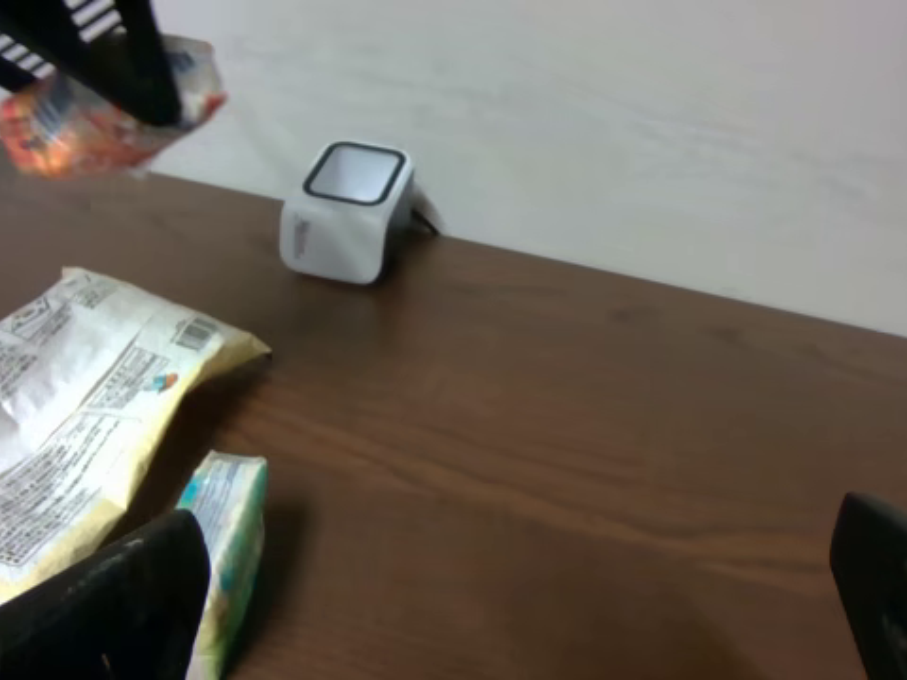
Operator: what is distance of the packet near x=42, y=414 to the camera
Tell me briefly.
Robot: It's 288mm away.
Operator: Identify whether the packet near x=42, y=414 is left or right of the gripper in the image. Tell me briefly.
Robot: Left.
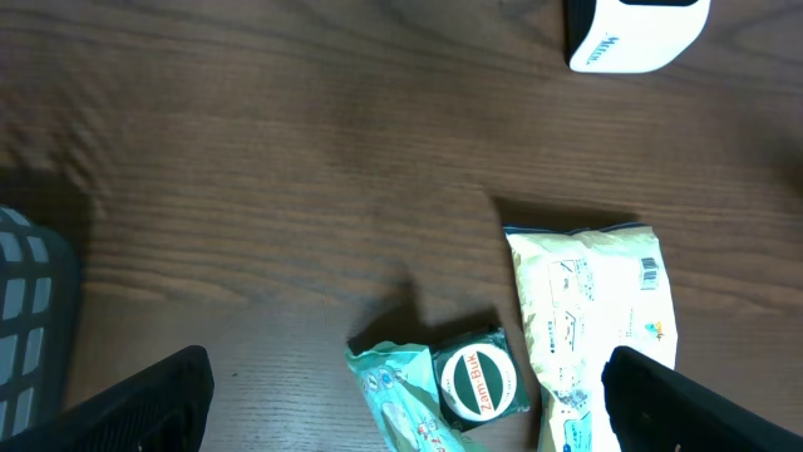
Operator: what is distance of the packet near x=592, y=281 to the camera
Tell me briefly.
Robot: It's 276mm away.
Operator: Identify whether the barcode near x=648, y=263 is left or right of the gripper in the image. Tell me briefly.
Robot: Right.
